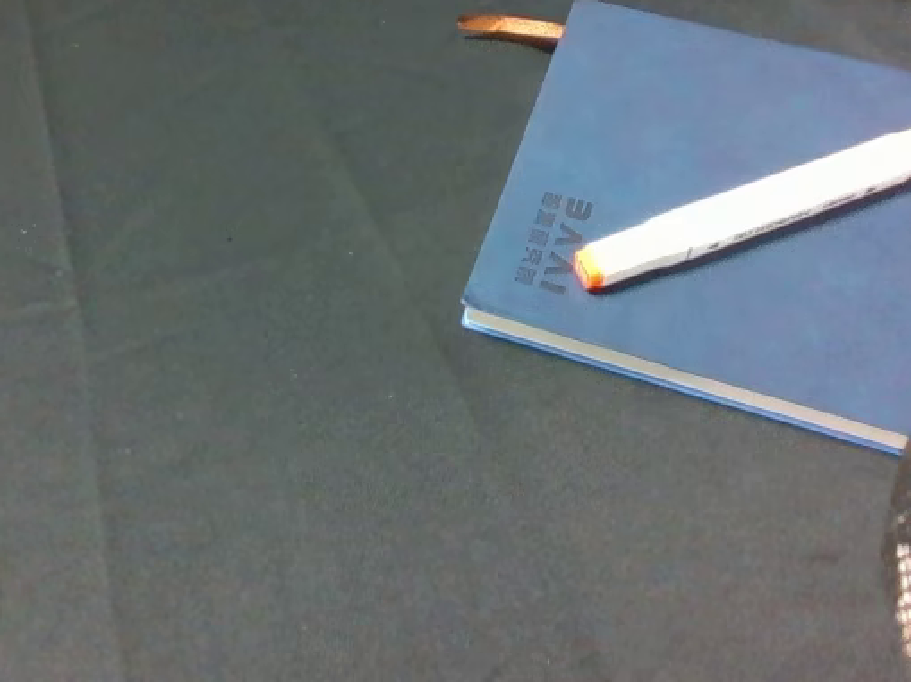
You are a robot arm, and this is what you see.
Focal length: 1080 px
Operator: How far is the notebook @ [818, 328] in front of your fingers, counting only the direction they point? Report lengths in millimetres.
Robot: 231 millimetres.
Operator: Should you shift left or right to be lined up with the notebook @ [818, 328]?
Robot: Right.
